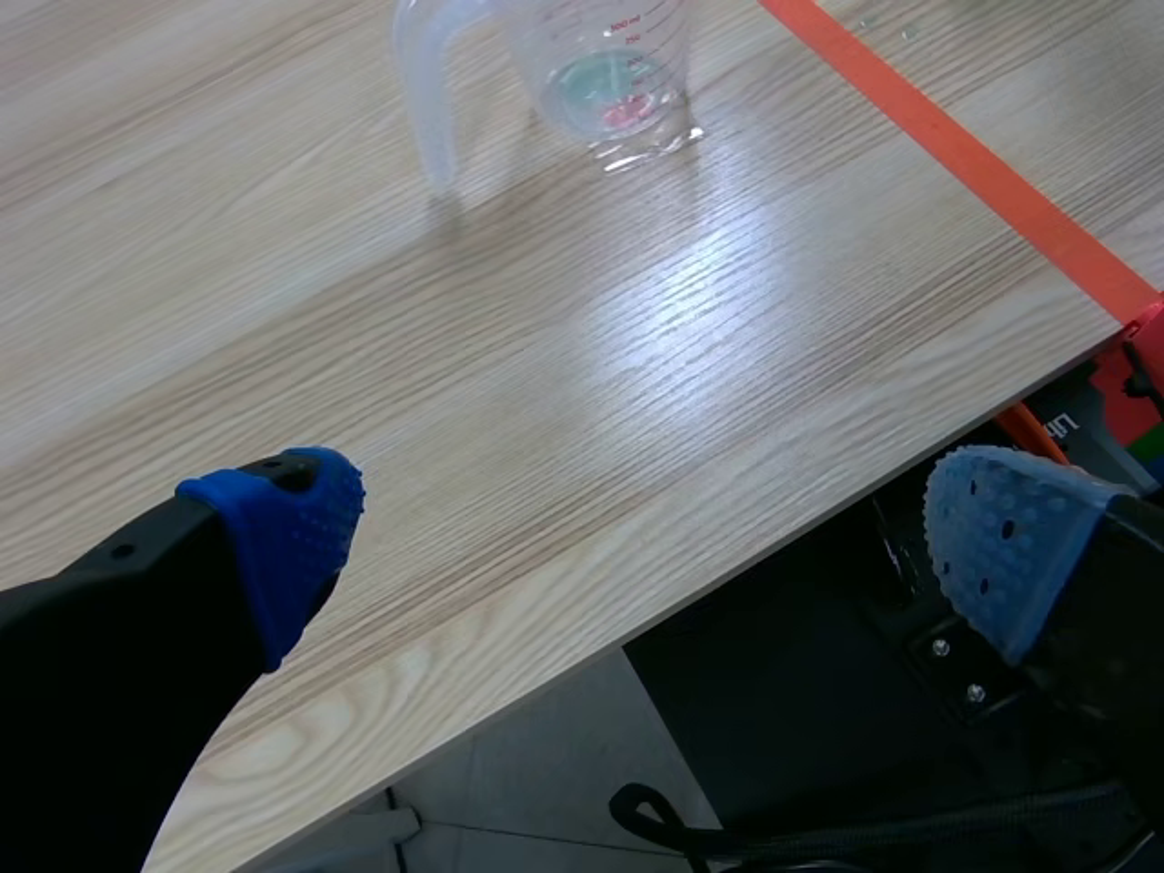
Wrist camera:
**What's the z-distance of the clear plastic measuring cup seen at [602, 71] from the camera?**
29.7 cm

